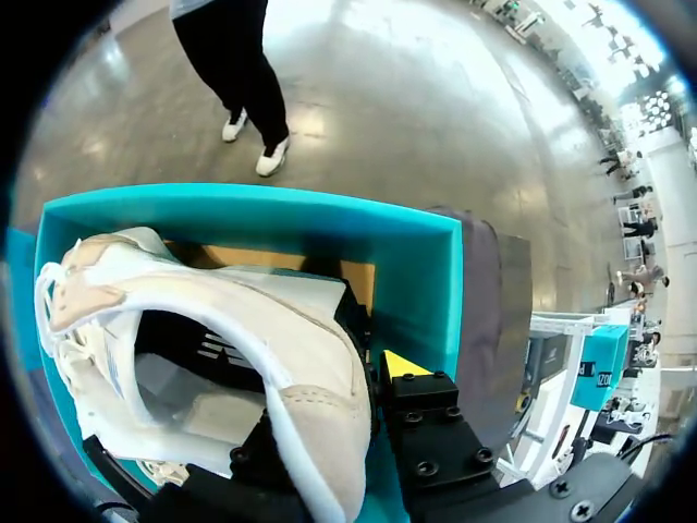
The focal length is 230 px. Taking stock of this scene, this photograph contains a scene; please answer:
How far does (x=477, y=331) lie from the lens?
29.0 cm

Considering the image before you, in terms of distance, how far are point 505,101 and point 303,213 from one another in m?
2.963

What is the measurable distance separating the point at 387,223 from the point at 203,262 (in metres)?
0.196

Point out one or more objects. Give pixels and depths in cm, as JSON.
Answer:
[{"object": "shoe", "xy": [218, 316], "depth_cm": 6.8}]

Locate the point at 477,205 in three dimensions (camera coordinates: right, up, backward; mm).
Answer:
(757, 417, -1359)

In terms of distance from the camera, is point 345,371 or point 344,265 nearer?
point 345,371

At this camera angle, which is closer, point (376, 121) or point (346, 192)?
point (346, 192)

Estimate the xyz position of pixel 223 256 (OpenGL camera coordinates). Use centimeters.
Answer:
(-14.4, 1.2, -20.4)

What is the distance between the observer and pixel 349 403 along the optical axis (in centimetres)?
6.6

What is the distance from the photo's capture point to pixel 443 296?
0.412 feet

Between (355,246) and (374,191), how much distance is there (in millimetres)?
1037

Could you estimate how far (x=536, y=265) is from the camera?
1525 millimetres

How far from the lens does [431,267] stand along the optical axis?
14.0 centimetres

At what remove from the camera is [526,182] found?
1595 mm

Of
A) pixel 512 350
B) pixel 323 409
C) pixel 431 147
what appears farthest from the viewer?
pixel 431 147

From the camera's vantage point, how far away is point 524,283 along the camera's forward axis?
33.4 centimetres

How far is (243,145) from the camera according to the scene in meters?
0.938

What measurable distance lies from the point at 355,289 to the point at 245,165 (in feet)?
3.432
